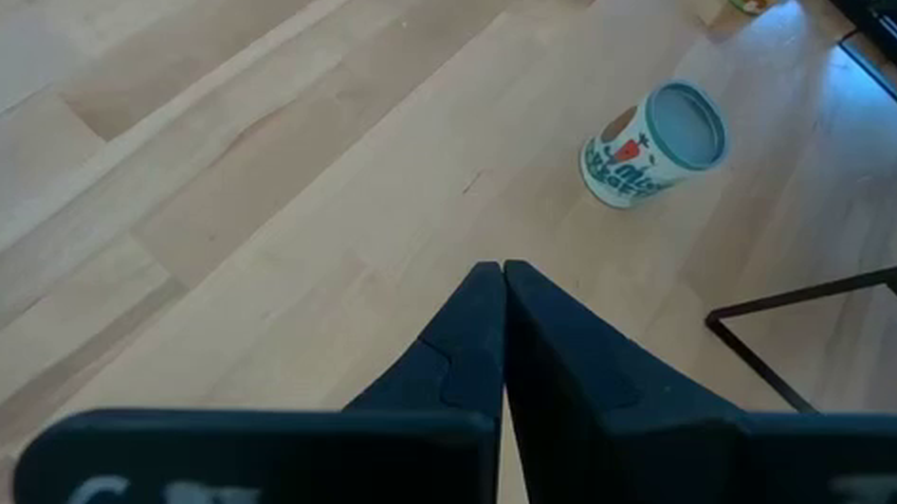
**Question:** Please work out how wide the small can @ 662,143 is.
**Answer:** The width of the small can @ 662,143 is 5.9 cm.

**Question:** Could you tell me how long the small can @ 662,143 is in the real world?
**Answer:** Judging from the image, the small can @ 662,143 is about 10.1 cm long.

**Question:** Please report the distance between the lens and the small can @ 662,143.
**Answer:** From the viewpoint of this photo, the small can @ 662,143 is 39.9 cm away.

